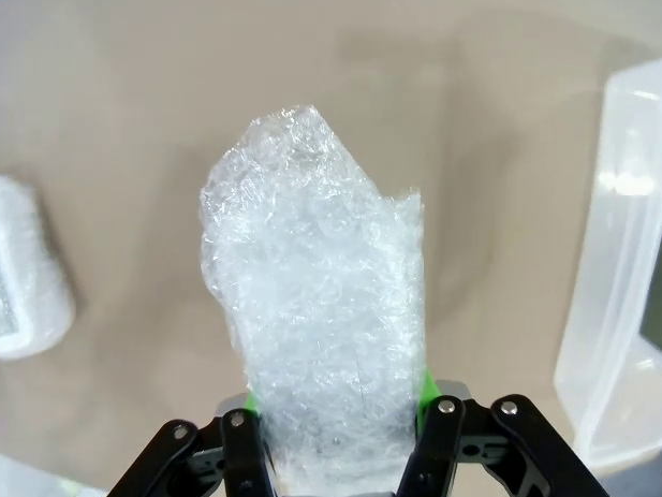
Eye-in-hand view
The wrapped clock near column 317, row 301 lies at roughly 0.104 meters from the camera.
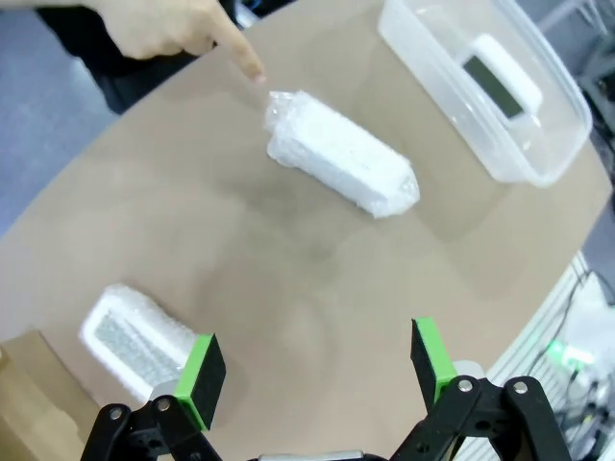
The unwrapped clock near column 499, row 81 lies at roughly 0.403 meters from the camera.
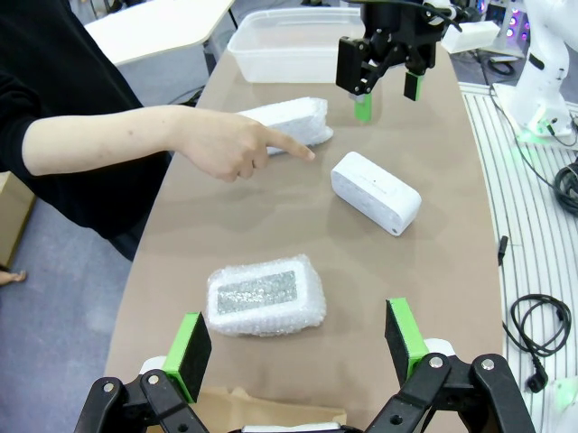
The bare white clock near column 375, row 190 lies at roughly 0.446 meters from the camera.
